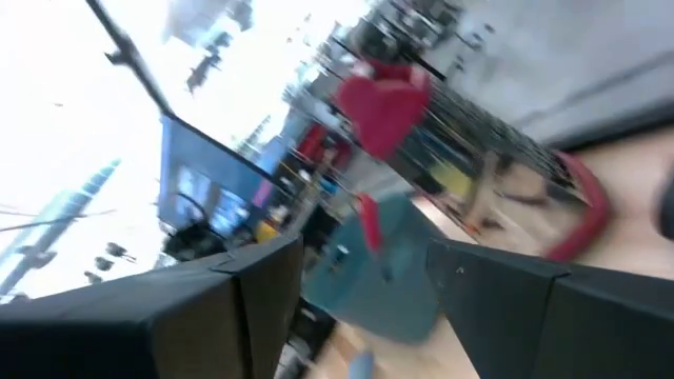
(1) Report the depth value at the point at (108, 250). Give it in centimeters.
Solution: 351 cm
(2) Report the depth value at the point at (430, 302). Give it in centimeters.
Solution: 42 cm
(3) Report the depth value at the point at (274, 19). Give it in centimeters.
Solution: 366 cm
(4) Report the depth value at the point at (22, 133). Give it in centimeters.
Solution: 323 cm
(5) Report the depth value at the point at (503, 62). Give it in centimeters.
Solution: 294 cm
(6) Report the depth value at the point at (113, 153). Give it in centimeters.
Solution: 381 cm
